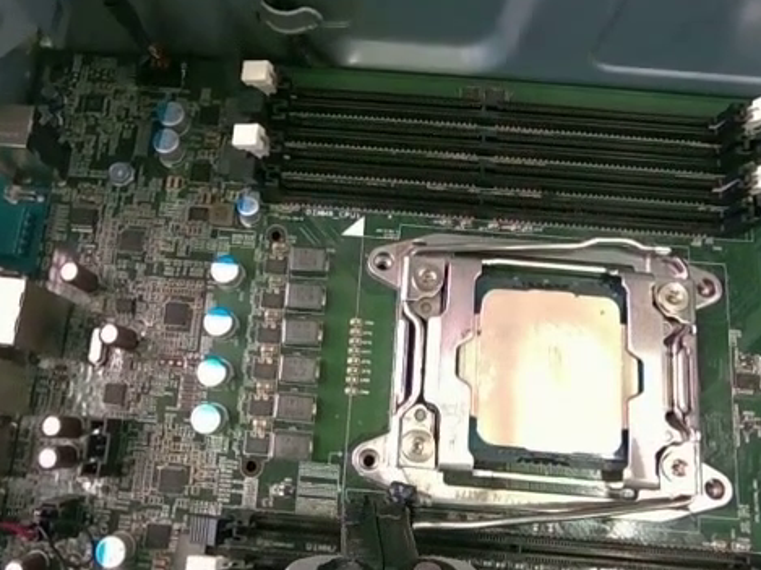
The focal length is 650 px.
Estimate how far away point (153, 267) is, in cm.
19.2
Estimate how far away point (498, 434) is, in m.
0.17
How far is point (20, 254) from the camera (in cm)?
18.8
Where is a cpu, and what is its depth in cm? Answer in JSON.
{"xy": [552, 367], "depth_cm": 17.5}
